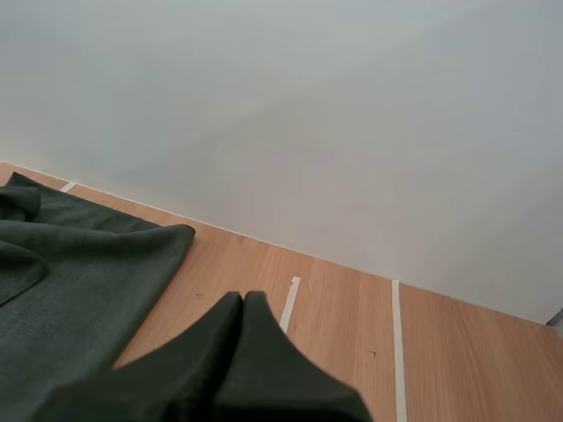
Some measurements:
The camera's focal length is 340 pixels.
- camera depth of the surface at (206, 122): 48.9 cm.
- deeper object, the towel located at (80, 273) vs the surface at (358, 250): The surface at (358, 250).
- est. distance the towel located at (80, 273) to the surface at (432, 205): 50.6 cm.
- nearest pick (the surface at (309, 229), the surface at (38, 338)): The surface at (38, 338).
